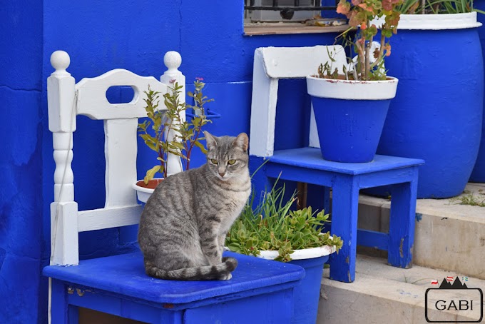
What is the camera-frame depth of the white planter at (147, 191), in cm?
556.4
